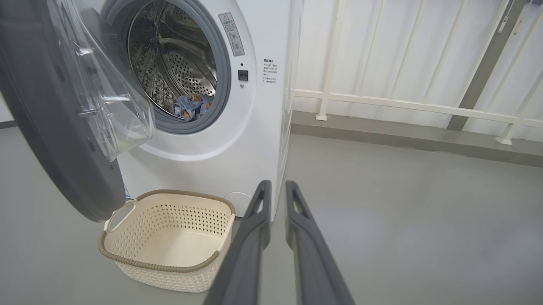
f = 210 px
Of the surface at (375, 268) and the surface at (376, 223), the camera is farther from the surface at (376, 223).
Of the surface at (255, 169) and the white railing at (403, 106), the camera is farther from the white railing at (403, 106).
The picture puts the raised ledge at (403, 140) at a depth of 41.5 inches.
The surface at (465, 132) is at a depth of 44.5 inches.
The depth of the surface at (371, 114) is 47.0 inches.
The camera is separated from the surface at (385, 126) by 44.7 inches.
